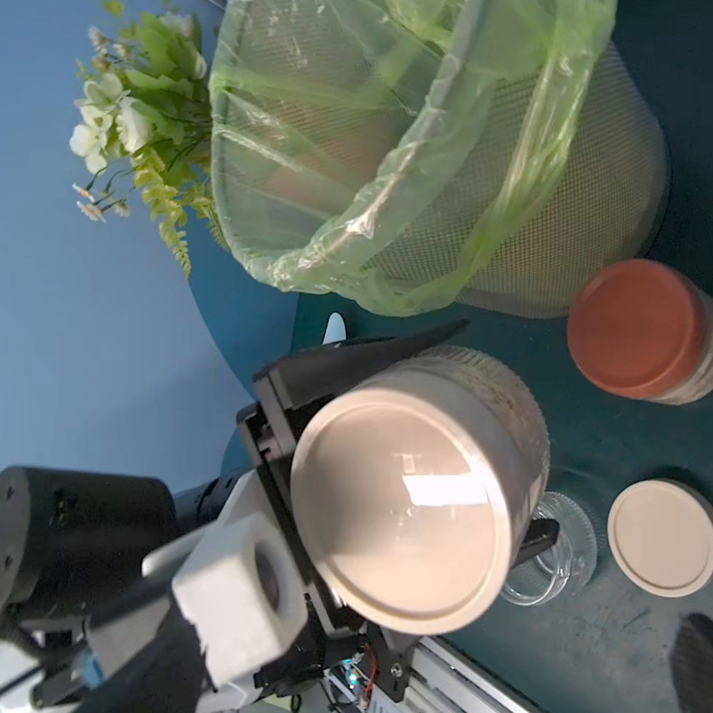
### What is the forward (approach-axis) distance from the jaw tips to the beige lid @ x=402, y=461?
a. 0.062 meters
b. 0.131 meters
a

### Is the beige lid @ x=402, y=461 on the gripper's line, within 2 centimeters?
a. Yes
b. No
a

